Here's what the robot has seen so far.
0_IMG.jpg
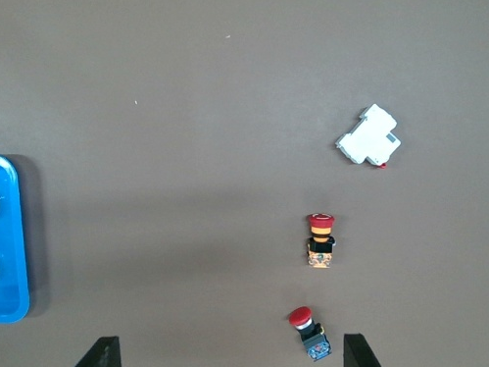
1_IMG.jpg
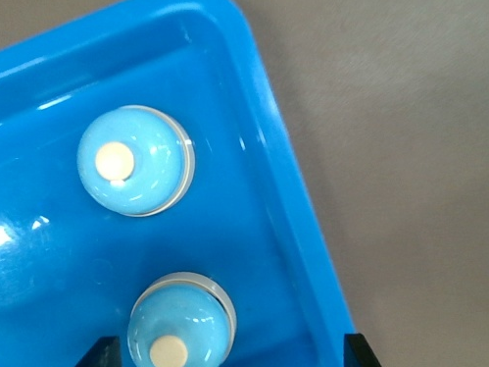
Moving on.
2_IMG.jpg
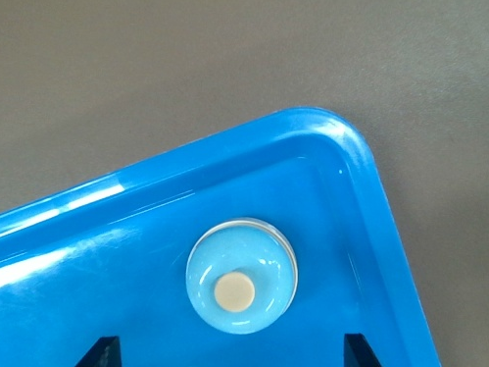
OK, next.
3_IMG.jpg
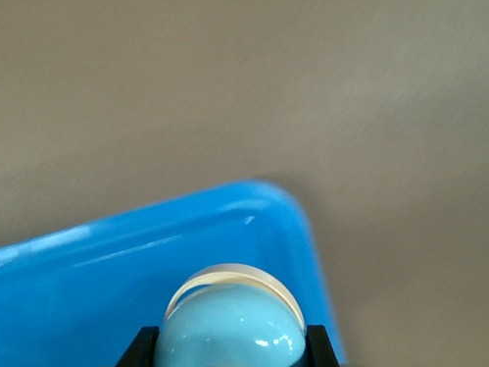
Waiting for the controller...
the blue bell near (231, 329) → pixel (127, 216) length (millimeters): 111
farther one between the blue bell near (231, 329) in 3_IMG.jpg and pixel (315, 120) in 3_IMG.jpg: pixel (315, 120) in 3_IMG.jpg
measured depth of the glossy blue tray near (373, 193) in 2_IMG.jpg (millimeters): 189
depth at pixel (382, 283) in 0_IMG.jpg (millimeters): 579
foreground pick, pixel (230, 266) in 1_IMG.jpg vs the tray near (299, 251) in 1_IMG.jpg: tray near (299, 251) in 1_IMG.jpg
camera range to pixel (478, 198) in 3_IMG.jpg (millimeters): 246
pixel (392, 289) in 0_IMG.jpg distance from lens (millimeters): 579
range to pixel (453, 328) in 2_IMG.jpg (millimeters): 217
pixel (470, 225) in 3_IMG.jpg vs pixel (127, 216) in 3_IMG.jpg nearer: pixel (127, 216) in 3_IMG.jpg
